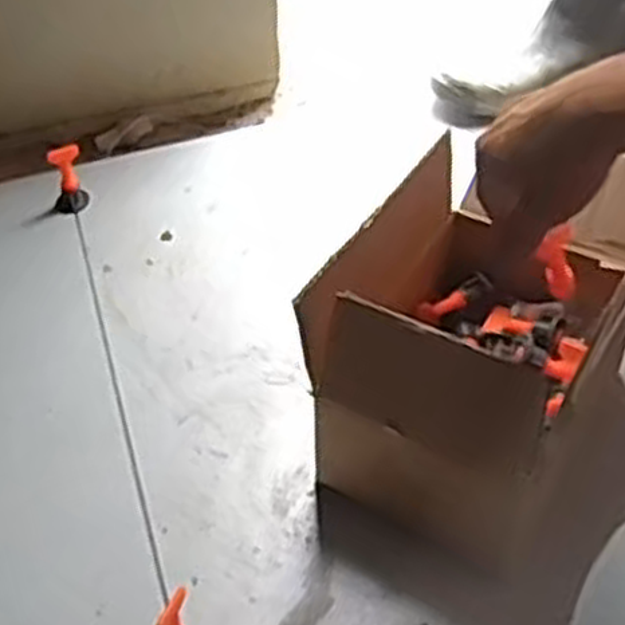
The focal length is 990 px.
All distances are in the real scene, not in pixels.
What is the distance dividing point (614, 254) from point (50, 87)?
67.4cm

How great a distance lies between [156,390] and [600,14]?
59.3cm

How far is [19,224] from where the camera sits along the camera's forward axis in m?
0.99

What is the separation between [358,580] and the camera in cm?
71.9

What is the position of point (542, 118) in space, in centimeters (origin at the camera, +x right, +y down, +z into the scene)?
(12.0, -10.1, 51.5)

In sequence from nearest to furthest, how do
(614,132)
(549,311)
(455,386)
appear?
(614,132), (455,386), (549,311)

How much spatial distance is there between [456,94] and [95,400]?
1.639ft

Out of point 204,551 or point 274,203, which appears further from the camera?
point 274,203

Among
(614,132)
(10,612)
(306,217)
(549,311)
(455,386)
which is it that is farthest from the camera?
(306,217)

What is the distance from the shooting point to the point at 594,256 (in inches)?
29.91

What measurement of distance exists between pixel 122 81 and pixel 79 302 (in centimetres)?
33.6

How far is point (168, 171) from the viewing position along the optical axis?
1.03 m

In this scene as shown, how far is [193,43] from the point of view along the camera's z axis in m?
1.11

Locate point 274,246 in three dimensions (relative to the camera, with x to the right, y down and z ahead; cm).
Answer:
(-3.8, -6.5, 96.1)

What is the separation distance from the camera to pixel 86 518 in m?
0.75

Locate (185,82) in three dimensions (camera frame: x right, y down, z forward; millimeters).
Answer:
(-149, -270, 1135)

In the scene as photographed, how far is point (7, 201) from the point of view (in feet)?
3.32

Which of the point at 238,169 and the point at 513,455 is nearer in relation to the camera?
the point at 513,455

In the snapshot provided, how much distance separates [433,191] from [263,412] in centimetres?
22.9

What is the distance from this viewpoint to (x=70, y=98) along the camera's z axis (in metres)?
1.12

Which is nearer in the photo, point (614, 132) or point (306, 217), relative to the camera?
point (614, 132)

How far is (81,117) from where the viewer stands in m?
1.13

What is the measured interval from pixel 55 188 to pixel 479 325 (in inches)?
18.09
